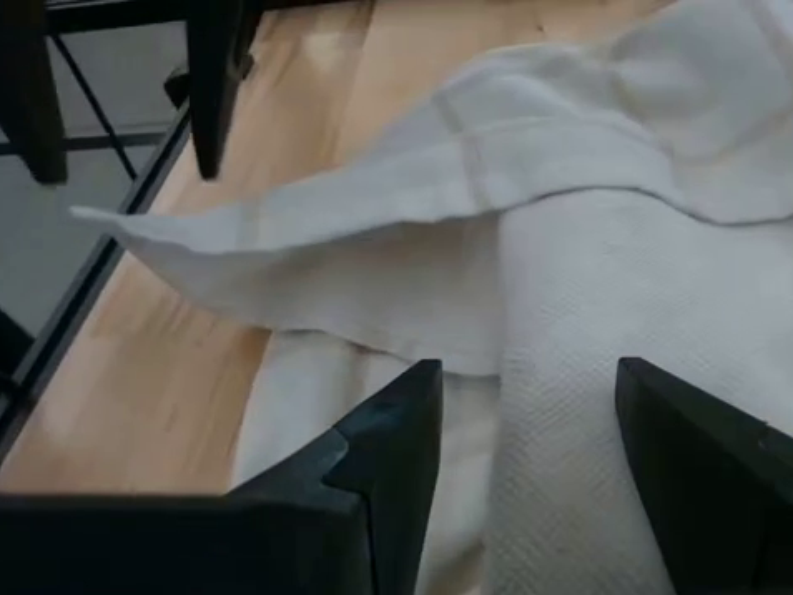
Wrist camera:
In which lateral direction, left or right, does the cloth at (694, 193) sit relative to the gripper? right
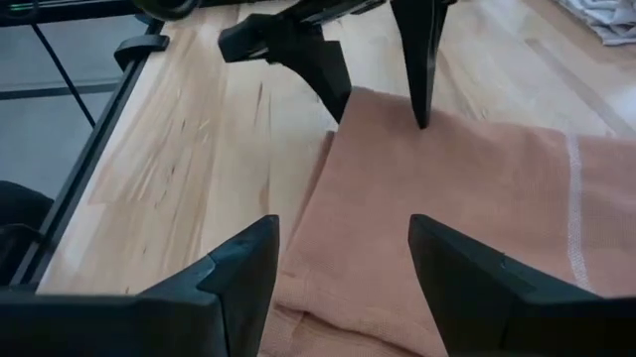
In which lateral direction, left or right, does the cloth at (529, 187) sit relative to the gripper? right
